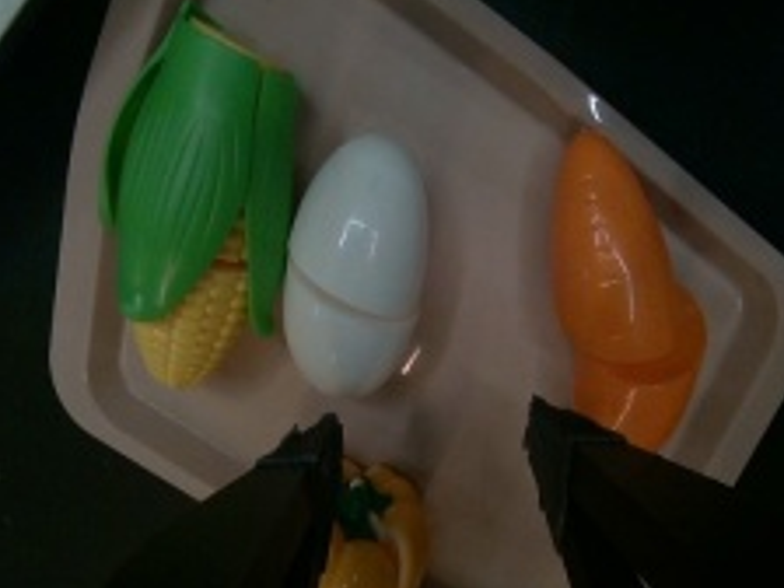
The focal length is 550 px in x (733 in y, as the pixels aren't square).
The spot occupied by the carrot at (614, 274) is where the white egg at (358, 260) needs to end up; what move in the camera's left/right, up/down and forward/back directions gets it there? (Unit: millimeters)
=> right by 71 mm, down by 2 mm and forward by 8 mm
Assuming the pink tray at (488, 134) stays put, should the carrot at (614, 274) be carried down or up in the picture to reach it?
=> up
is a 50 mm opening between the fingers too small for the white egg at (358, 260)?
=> no
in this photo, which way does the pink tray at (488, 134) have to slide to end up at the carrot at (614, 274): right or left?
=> right
